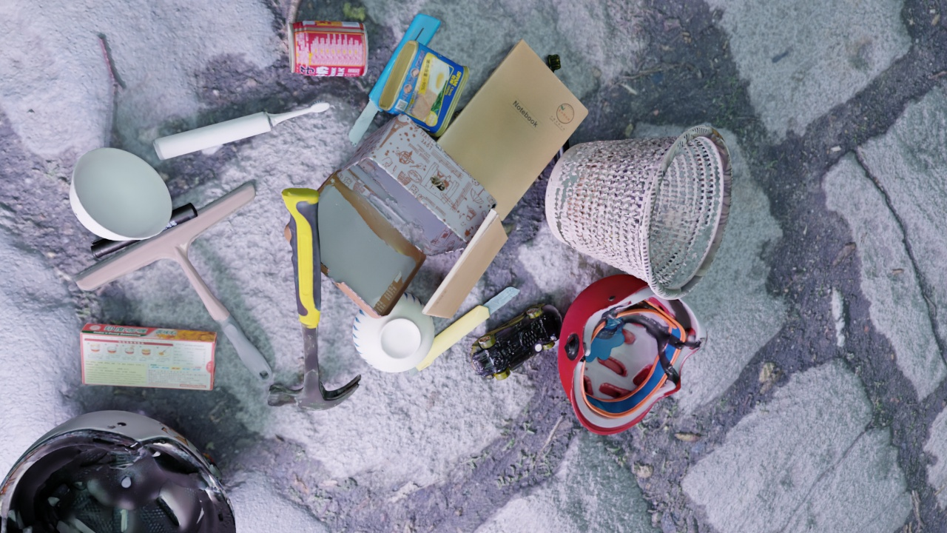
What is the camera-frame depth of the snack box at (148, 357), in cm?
86.8
